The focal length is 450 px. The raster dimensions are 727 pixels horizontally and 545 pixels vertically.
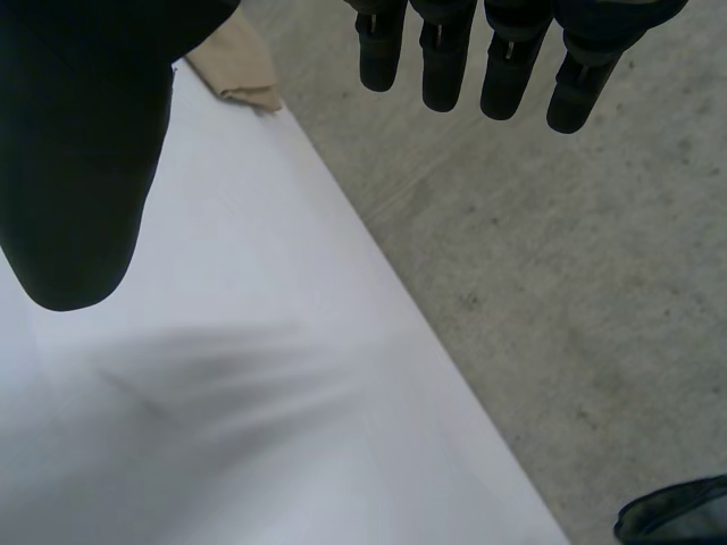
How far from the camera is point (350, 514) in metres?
0.275

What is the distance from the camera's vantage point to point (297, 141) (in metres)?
0.734

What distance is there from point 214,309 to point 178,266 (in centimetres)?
3.7

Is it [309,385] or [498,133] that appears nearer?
[309,385]

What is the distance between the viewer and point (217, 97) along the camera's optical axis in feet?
1.821

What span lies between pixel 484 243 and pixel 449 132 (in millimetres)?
184

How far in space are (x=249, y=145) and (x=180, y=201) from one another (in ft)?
0.707

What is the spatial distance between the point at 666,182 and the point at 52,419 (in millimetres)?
653

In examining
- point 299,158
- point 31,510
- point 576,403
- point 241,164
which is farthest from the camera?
point 299,158

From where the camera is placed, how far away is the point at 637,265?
560 millimetres

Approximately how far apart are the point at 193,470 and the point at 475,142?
0.596 m

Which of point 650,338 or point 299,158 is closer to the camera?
point 650,338

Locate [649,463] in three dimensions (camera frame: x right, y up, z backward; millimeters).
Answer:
(351, -237, -537)

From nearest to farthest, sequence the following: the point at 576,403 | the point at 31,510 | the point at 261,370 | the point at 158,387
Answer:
1. the point at 31,510
2. the point at 158,387
3. the point at 261,370
4. the point at 576,403

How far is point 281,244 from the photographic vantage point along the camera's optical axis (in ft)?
1.429

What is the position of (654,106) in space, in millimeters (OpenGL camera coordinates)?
(377, 208, -566)

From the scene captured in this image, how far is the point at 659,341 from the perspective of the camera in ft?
1.782

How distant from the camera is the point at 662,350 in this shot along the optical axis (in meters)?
0.541

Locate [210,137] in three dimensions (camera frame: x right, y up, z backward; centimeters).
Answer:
(-15.5, 13.6, -46.4)

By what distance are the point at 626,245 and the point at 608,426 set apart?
0.230 metres

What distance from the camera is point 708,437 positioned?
51.4 cm

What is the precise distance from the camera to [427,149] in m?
0.703

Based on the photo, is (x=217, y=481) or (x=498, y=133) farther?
(x=498, y=133)
